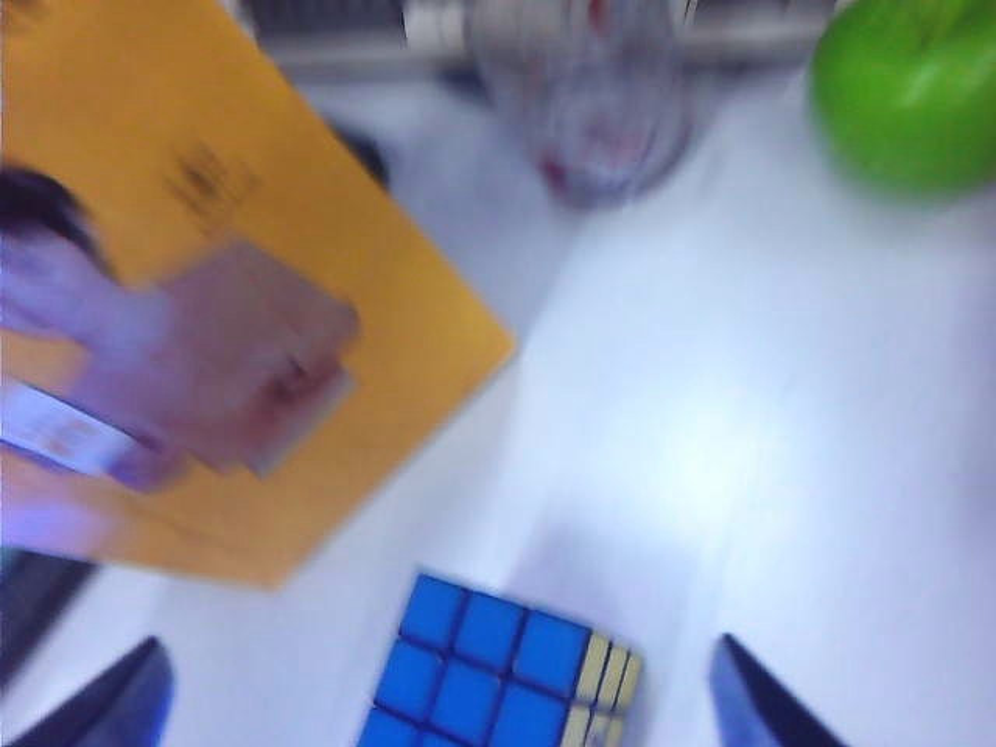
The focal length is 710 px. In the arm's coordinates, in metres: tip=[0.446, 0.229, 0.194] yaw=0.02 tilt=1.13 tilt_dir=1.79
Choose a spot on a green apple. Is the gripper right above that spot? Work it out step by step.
Green apple: pixel (911, 95)
Spot straight below the gripper: (670, 736)
Error right in the image ≈ 0.106 m
Error up in the image ≈ 0.178 m
Image right, in the arm's axes = (cos(yaw), sin(yaw)) = (cos(0.02), sin(0.02)) = (1.000, 0.020)
Image up, in the arm's axes = (-sin(yaw), cos(yaw)) = (-0.020, 1.000)
Move = error right * image right + error up * image up = 0.106 * (1.000, 0.020) + 0.178 * (-0.020, 1.000) = (0.102, 0.180) m
Target = tip + move = (0.446, 0.229) + (0.102, 0.180) = (0.548, 0.409) m
Length of the move = sqrt(0.102^2 + 0.180^2) = 0.207 m
Lined up (within 0.02 m)? 0.207 >= 0.02, so no
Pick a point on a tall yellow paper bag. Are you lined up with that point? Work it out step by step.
Tall yellow paper bag: pixel (204, 310)
Spot straight below the gripper: (670, 736)
Error right in the image ≈ -0.095 m
Error up in the image ≈ 0.098 m
Image right, in the arm's axes = (cos(yaw), sin(yaw)) = (cos(0.02), sin(0.02)) = (1.000, 0.020)
Image up, in the arm's axes = (-sin(yaw), cos(yaw)) = (-0.020, 1.000)
Move = error right * image right + error up * image up = -0.095 * (1.000, 0.020) + 0.098 * (-0.020, 1.000) = (-0.097, 0.096) m
Target = tip + move = (0.446, 0.229) + (-0.097, 0.096) = (0.349, 0.325) m
Length of the move = sqrt((-0.097)^2 + 0.096^2) = 0.136 m
Lined up (within 0.02 m)? 0.136 >= 0.02, so no
